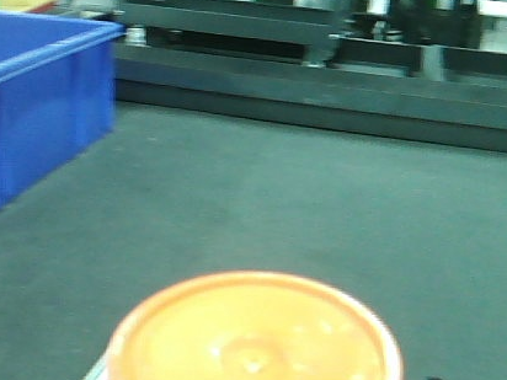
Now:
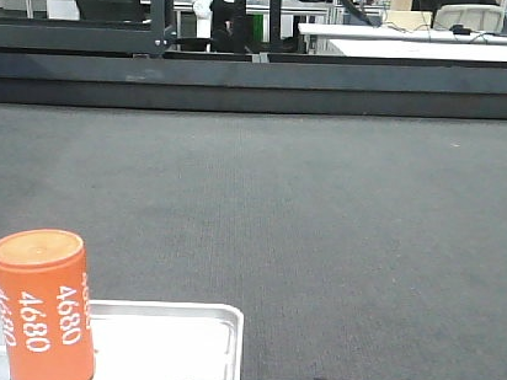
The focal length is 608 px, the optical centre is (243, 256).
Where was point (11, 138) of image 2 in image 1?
[204, 156]
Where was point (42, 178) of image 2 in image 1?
[230, 207]
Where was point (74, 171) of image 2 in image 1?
[255, 201]
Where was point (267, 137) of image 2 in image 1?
[427, 176]
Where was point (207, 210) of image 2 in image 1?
[364, 261]
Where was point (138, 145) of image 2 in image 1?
[309, 175]
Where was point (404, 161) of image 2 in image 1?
out of view
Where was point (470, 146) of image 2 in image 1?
out of view
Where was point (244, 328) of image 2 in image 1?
out of view
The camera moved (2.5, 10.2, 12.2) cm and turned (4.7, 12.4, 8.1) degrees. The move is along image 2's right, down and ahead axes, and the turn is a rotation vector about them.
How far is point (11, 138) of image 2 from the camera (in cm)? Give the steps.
Same point in image 1: (204, 156)
Lens distortion: small
With the camera's turn undone = (204, 156) rotated by (-4.7, -12.4, -8.1) degrees = (58, 220)
Parallax in y = 220 - 138 = 82 px
Pixels from centre = 220 - 256 = -36 px
Depth = (focal length · move down - pixels from centre · move ahead) / parallax = (608 · 10.2 - (-36) · 12.2) / 82 = (6201.6 - (-439.2)) / 82 = 6640.8 / 82 = 81.0 cm
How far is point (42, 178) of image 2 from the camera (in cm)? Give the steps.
Same point in image 1: (230, 207)
Lens distortion: small
With the camera's turn undone = (230, 207) rotated by (-4.7, -12.4, -8.1) degrees = (93, 268)
Parallax in y = 268 - 178 = 90 px
Pixels from centre = 268 - 256 = 12 px
Depth = (focal length · move down - pixels from centre · move ahead) / parallax = (608 · 10.2 - 12 · 12.2) / 90 = (6201.6 - 146.4) / 90 = 6055.2 / 90 = 67.3 cm
